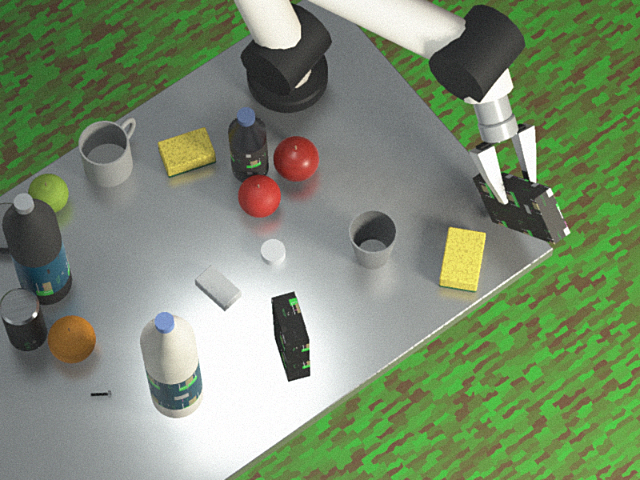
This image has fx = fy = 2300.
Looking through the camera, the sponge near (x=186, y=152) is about 4.0 m away.
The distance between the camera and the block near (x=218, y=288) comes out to 3.9 m.
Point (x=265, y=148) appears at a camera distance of 3.9 m.
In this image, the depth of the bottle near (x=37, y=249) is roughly 3.7 m.
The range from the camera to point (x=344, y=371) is 3.8 m.
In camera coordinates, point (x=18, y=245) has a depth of 3.7 m.
